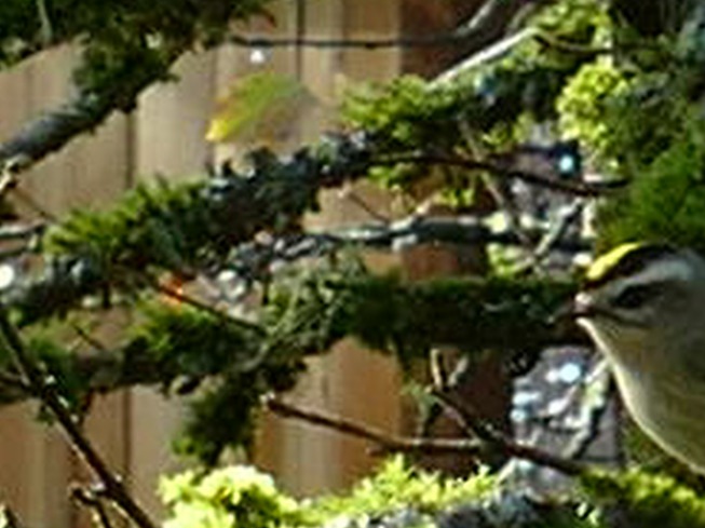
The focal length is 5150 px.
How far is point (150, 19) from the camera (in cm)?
110.2
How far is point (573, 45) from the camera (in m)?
1.285
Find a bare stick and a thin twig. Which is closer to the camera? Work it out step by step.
Bare stick: at (370, 431), depth: about 111.8 cm
Thin twig: at (504, 172), depth: about 124.0 cm
Depths: 111.8 < 124.0
Closer to the camera: bare stick
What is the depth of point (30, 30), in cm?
106.8
